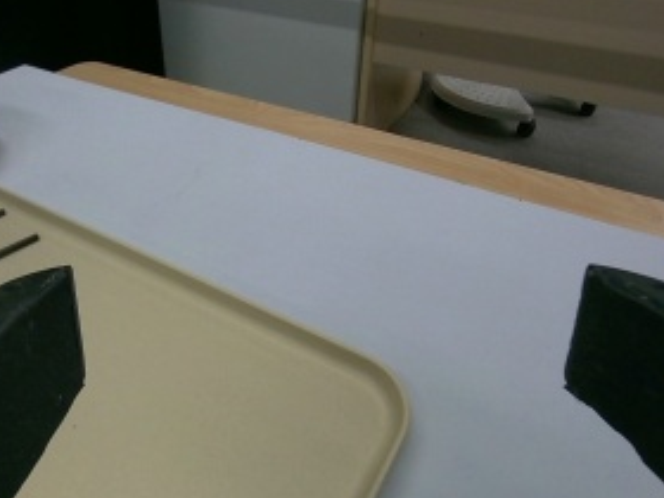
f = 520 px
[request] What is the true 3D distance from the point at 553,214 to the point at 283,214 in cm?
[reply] About 20.2 centimetres, straight-line.
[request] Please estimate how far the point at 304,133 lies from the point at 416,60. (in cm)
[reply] Best guess: 97.9 centimetres.
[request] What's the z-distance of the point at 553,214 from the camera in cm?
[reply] Depth: 40.3 centimetres.
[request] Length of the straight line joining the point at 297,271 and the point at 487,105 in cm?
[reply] Just about 160.0 centimetres.
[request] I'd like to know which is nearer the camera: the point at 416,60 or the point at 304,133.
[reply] The nearer one is the point at 304,133.
